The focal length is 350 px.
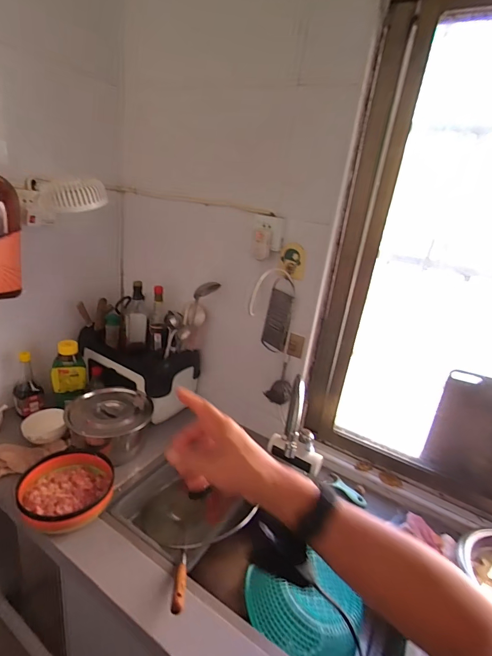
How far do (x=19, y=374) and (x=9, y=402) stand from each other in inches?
3.49

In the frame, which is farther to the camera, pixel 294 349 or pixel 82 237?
pixel 82 237

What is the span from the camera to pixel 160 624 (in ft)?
2.003

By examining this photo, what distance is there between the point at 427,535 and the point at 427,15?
3.609 ft

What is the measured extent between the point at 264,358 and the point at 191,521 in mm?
480

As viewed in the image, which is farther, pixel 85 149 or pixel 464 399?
pixel 85 149

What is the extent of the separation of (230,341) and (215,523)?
51.4cm

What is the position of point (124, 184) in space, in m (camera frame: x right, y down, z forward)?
(-0.417, -0.492, 1.189)

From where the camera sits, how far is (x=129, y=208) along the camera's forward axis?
3.885 feet

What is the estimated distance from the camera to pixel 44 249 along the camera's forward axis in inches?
40.90

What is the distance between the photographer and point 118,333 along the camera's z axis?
115.0 centimetres

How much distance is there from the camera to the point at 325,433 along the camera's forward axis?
3.495 feet

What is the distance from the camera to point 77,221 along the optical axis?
109.3 cm

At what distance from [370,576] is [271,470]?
5.10 inches

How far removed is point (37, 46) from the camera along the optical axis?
39.41 inches

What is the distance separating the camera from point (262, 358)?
105.0cm

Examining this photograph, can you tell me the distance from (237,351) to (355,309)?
394mm

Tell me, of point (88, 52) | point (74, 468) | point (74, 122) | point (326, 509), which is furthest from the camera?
point (74, 122)

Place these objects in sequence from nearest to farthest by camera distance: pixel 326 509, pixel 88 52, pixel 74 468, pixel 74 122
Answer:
pixel 326 509 < pixel 74 468 < pixel 88 52 < pixel 74 122

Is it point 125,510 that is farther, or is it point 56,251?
point 56,251

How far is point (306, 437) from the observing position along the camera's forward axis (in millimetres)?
929

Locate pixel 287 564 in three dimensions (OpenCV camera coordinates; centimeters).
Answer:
(4.2, 23.9, 35.1)

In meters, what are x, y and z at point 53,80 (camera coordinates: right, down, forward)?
(-0.585, -0.751, 1.054)
